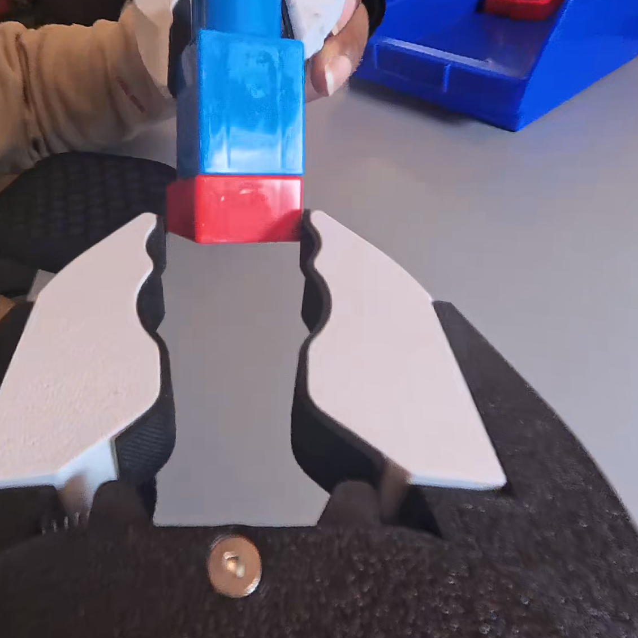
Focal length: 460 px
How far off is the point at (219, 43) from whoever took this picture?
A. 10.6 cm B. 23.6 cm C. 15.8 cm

A. 10.6 cm

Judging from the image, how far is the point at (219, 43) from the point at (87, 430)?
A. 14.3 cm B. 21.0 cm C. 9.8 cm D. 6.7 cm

C. 9.8 cm

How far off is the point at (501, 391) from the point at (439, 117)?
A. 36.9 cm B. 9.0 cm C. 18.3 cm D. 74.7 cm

A. 36.9 cm

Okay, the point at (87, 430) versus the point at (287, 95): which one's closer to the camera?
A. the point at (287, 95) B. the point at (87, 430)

B. the point at (87, 430)

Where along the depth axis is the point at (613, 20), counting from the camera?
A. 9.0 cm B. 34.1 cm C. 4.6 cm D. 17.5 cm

B. 34.1 cm

